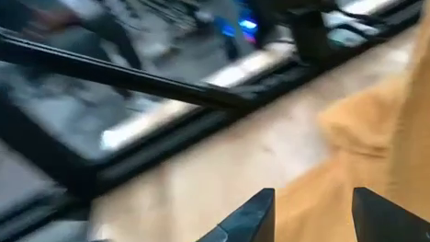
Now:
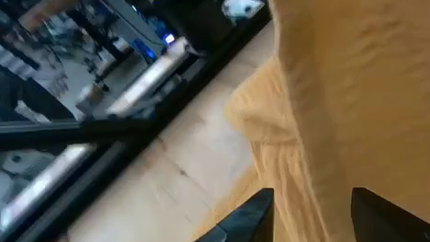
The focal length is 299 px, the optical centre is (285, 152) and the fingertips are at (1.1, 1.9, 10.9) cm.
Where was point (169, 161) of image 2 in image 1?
[257, 137]
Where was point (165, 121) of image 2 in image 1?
[257, 106]
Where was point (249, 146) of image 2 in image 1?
[330, 147]
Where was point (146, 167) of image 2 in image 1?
[237, 136]
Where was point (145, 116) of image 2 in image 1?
[247, 98]
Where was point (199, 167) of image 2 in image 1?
[283, 149]
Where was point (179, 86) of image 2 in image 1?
[281, 84]
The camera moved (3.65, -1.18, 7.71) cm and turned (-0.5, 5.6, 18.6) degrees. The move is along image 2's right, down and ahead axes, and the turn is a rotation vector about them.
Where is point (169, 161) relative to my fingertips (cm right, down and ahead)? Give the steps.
Same point in image 1: (257, 137)
Lens distortion: small
Corrected for the turn = (257, 137) rotated by (0.5, -5.6, -18.6) degrees = (224, 149)
Disparity in x = 224 - 169 = 55 px
Pixels from centre = 224 - 285 = -61 px
Depth = (focal length * move right - pixels from centre * move ahead) / disparity = (299 * 3.65 - (-61) * 7.71) / 55 = (1091.35 - (-470.31)) / 55 = 1561.66 / 55 = 28.4 cm
Right of the camera = (x - centre x) * depth / focal length = (169 - 285) * 28.4 / 299 = -11.0 cm
Down from the camera = (y - centre y) * depth / focal length = (161 - 152) * 28.4 / 299 = 0.9 cm
Offset = (right, down, depth) - fingertips = (-11.0, 0.9, 28.4) - (1.1, 1.9, 10.9) = (-12.1, -1.0, 17.5) cm
Is that point where the fingertips would close? no
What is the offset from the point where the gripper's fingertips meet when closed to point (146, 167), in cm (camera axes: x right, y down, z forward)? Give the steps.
Same point in image 1: (237, 136)
Lens distortion: small
Corrected for the turn = (237, 136) rotated by (0.5, -5.6, -18.6) degrees = (204, 154)
Disparity in x = 204 - 146 = 58 px
Pixels from centre = 204 - 285 = -81 px
Depth = (focal length * move right - pixels from centre * move ahead) / disparity = (299 * 3.65 - (-81) * 7.71) / 58 = (1091.35 - (-624.51)) / 58 = 1715.86 / 58 = 29.6 cm
Right of the camera = (x - centre x) * depth / focal length = (146 - 285) * 29.6 / 299 = -13.8 cm
Down from the camera = (y - centre y) * depth / focal length = (167 - 152) * 29.6 / 299 = 1.5 cm
Offset = (right, down, depth) - fingertips = (-13.8, 1.5, 29.6) - (1.1, 1.9, 10.9) = (-14.9, -0.4, 18.7) cm
Is that point where the fingertips would close? no
